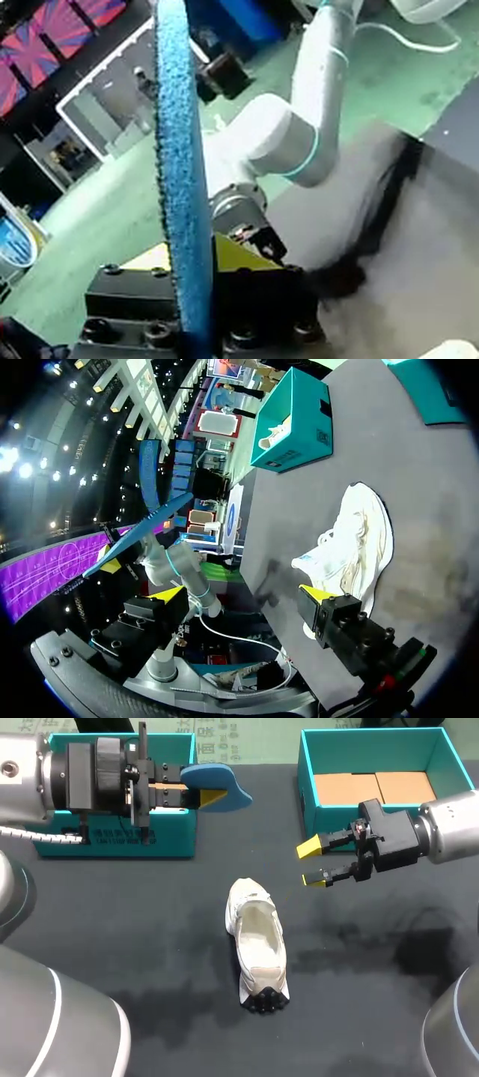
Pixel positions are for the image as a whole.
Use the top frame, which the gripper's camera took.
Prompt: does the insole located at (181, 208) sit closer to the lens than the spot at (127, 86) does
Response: Yep

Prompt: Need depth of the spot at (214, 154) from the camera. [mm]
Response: Approximately 487 mm

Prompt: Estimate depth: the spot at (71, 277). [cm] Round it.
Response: Approximately 410 cm

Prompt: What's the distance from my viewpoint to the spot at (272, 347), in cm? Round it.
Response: Approximately 7 cm

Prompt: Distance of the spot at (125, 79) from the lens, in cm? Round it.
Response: Approximately 669 cm

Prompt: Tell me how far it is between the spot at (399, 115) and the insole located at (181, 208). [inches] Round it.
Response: Approximately 97 in

